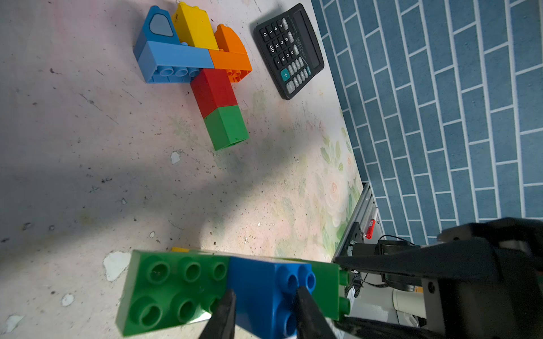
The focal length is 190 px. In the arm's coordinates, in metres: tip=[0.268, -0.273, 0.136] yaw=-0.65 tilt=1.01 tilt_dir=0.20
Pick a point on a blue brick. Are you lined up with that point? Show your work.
Blue brick: at (255, 276)
Spot straight below the gripper: (265, 289)
Error right in the picture ~ -0.003 m
Error up in the picture ~ 0.006 m
Picture right, in the arm's axes = (cos(yaw), sin(yaw)) = (cos(-0.65), sin(-0.65)) = (0.796, -0.605)
Picture up, in the arm's axes = (-sin(yaw), cos(yaw)) = (0.605, 0.796)
Move = error right * picture right + error up * picture up = -0.003 * (0.796, -0.605) + 0.006 * (0.605, 0.796) = (0.001, 0.007) m
Target = tip + move = (0.268, -0.273) + (0.001, 0.007) = (0.269, -0.266) m
Length of the move = sqrt(0.001**2 + 0.007**2) = 0.007 m
Lined up (within 0.02 m)? 0.007 < 0.02, so yes
